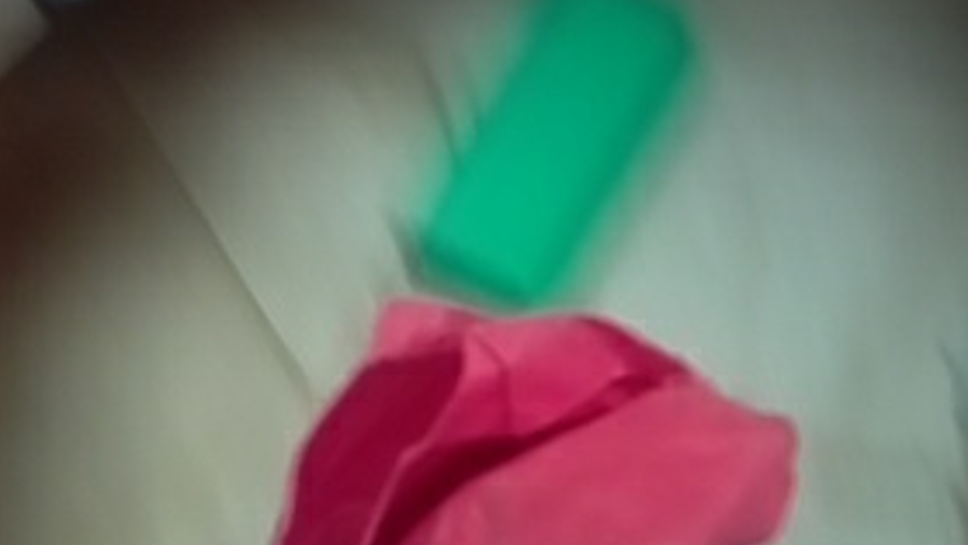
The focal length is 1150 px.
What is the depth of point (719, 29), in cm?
20.8
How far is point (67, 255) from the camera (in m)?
0.215
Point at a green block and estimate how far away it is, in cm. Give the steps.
Pixel: (553, 151)
Edge pixels: (491, 104), (629, 178)
Apparent span = sqrt((629 - 491)**2 + (178 - 104)**2) = 157 px
Actual span ~ 2.8 cm
Distance = focal length * actual span / apparent span = 1150 * 2.8 / 157 = 20.5 cm
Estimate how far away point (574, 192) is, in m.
0.206
